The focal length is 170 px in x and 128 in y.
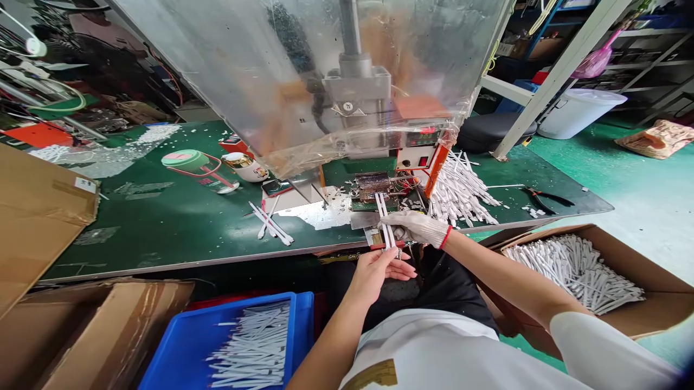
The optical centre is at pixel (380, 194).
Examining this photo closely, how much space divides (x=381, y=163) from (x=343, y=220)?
0.251m

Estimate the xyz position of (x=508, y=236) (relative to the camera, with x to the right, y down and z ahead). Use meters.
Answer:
(0.633, 0.276, 0.850)

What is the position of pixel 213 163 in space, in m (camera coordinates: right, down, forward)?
(-0.506, -0.124, 0.518)

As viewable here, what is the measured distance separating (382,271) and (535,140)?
8.406 feet

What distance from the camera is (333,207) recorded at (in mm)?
499

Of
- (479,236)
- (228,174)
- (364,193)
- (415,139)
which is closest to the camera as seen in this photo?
(415,139)

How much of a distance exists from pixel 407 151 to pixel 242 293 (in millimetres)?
1550

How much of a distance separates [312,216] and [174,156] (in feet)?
1.315

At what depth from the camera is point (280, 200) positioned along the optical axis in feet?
1.721

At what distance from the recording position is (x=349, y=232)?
43.3 cm

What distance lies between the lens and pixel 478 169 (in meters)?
0.591

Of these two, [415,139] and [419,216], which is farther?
[419,216]

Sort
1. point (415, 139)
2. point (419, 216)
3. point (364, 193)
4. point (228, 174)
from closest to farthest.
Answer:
point (415, 139) → point (419, 216) → point (364, 193) → point (228, 174)

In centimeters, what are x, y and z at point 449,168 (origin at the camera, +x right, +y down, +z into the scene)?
(23.2, -11.6, 57.9)

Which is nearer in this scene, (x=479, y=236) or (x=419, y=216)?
(x=419, y=216)

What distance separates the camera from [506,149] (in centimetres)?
59.6

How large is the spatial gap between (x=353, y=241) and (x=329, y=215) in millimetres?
116

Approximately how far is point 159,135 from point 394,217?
1257mm

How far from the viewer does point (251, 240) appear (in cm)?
43.3

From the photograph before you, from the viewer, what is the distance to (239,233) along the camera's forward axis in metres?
0.446

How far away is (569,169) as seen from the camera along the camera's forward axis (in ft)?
5.360

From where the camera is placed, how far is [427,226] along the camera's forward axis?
31.9 cm
